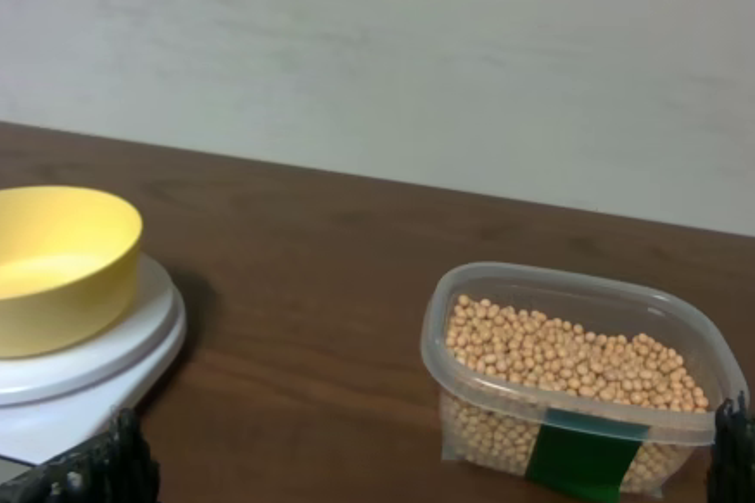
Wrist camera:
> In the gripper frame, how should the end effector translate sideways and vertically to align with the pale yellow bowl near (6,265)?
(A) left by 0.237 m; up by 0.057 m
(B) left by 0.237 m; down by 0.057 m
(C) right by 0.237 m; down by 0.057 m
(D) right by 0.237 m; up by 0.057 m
B
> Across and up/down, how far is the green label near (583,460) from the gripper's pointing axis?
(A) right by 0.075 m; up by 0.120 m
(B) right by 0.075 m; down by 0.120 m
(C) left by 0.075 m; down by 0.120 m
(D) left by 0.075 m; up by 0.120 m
B
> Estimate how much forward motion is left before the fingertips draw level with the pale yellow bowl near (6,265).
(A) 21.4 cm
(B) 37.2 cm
A
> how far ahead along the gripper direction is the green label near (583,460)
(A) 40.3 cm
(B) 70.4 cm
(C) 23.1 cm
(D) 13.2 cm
D
